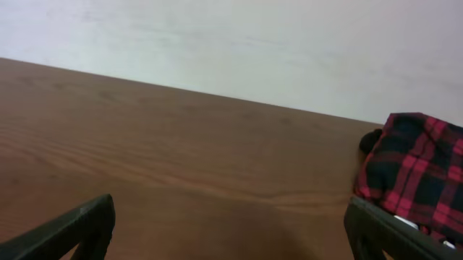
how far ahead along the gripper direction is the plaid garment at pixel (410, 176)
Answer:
~0.199 m
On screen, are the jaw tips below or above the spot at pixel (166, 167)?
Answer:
Below
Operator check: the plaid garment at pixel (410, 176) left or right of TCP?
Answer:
Right
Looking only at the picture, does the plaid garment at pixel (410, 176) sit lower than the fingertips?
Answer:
No
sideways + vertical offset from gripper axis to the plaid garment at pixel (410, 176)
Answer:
Right by 0.253 m, down by 0.125 m
